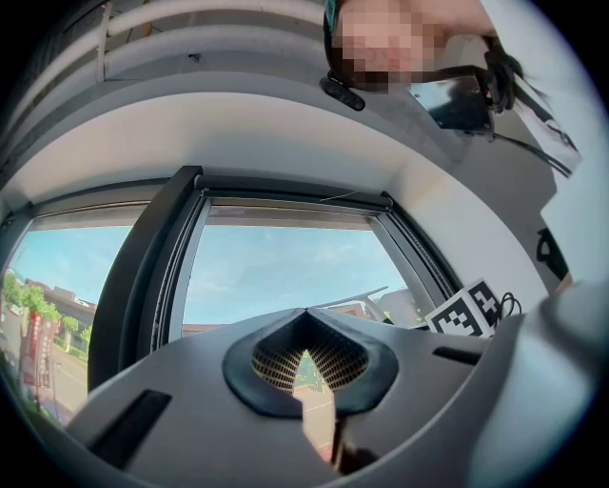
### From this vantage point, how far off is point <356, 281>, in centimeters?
It's roughly 52.6cm from the lens.

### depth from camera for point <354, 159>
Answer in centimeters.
52.3cm from the camera.

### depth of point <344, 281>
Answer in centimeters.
It's about 51.0cm away.

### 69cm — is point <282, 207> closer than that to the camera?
yes

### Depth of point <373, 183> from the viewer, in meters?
Around 0.633m.

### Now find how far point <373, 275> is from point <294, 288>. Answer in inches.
My estimate is 13.7in.

